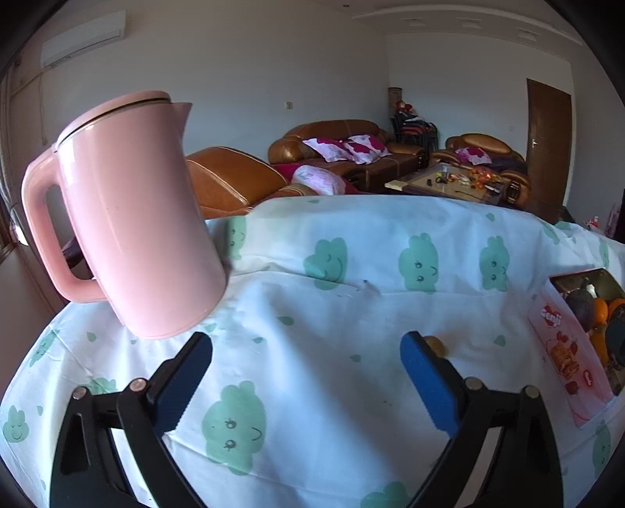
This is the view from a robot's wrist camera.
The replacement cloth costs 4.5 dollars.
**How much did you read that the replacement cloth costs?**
The replacement cloth costs 4.5 dollars.

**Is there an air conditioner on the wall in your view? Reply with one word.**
Yes

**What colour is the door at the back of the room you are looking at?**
Dark brown

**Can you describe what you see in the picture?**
I see a pink kettle and a box of fruit on a patterned cloth in front of my gripper, with leather sofas, a low table and a door in the room behind.

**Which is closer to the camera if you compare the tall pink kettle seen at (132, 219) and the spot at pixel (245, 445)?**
the spot at pixel (245, 445)

